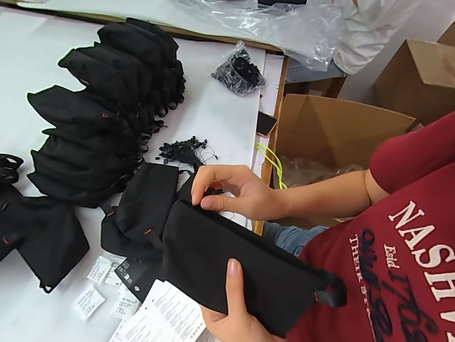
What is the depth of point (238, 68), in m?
0.618
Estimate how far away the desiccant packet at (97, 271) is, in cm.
37.9
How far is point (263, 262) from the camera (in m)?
0.216
